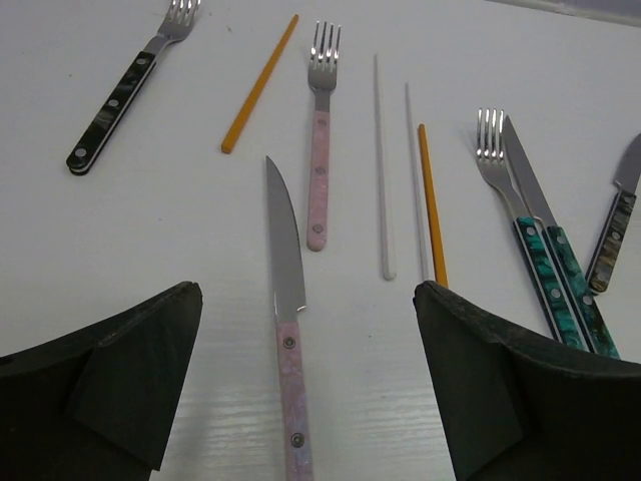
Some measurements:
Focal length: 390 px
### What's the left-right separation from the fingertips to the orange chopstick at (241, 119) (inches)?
Something like 2.1 inches left.

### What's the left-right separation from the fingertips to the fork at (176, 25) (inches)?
Something like 4.6 inches left.

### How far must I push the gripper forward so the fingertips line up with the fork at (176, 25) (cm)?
Still 27.2 centimetres.

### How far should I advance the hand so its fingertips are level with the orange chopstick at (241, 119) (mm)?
I'd say 170 millimetres.

